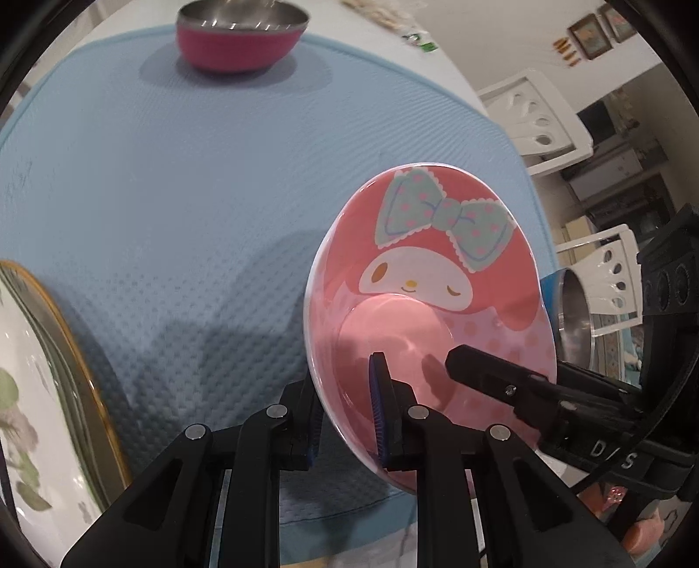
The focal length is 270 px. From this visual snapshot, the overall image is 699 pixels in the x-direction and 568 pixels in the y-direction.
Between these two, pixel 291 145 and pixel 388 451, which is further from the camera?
pixel 291 145

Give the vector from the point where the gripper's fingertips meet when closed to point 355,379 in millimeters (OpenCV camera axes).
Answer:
(5, 11, 7)

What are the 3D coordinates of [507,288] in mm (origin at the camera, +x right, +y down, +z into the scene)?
(95, -2, 139)

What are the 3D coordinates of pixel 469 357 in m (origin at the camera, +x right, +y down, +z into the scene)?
(0.060, 0.032, 0.118)

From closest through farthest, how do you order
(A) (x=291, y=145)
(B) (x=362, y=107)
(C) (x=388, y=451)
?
(C) (x=388, y=451)
(A) (x=291, y=145)
(B) (x=362, y=107)

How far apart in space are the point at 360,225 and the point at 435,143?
20.8 centimetres

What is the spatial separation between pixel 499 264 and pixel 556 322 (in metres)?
0.090

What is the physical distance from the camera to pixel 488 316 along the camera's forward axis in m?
0.149

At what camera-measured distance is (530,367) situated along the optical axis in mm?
120

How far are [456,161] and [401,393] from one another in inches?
10.25

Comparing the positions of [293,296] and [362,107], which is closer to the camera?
[293,296]

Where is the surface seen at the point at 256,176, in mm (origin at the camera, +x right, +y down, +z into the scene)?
(-57, -73, 152)

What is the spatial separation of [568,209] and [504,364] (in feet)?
14.937

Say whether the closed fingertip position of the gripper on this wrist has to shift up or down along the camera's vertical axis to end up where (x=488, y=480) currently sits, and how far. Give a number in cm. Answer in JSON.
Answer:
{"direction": "down", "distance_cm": 1.7}

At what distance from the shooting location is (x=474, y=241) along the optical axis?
0.139 m

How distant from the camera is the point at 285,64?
0.616ft

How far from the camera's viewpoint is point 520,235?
12.6 cm

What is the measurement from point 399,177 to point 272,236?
0.260ft

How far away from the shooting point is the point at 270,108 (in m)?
0.168

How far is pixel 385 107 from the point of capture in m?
0.226

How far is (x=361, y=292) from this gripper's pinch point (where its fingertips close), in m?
0.038

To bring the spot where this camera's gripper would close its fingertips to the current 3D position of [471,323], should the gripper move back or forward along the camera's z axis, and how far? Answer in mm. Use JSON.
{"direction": "forward", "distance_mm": 26}

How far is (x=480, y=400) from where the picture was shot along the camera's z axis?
134mm

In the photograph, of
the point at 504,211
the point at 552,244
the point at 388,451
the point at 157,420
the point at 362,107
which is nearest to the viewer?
the point at 388,451

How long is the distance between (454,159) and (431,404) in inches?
9.71

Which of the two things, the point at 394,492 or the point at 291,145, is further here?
the point at 291,145

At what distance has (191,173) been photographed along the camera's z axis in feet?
0.439
